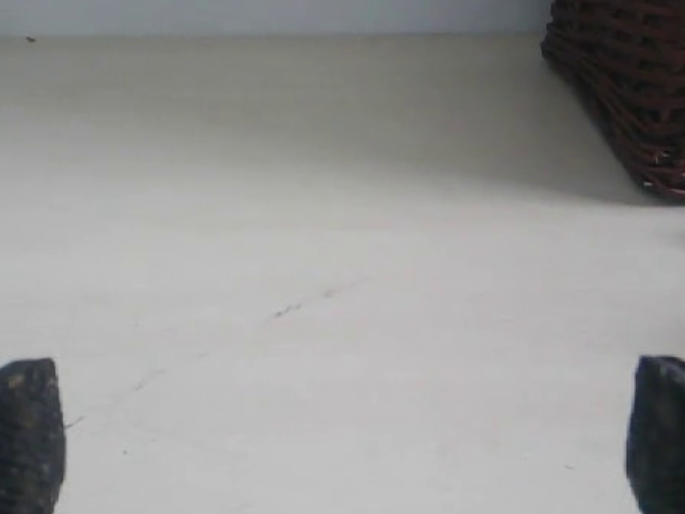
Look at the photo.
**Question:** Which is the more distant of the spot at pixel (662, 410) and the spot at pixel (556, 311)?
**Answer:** The spot at pixel (556, 311)

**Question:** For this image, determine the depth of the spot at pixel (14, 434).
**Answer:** 4.1 inches

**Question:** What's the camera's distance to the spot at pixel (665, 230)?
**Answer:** 17.0 inches

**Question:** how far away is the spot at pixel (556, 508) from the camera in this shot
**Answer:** 11.5 inches

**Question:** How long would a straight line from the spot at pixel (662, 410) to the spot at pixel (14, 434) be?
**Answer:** 3.5 inches

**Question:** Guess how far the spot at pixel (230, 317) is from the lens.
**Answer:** 14.8 inches

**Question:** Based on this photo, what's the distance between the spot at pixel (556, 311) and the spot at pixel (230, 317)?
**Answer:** 6.3 inches

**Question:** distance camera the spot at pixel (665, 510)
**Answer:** 4.4 inches

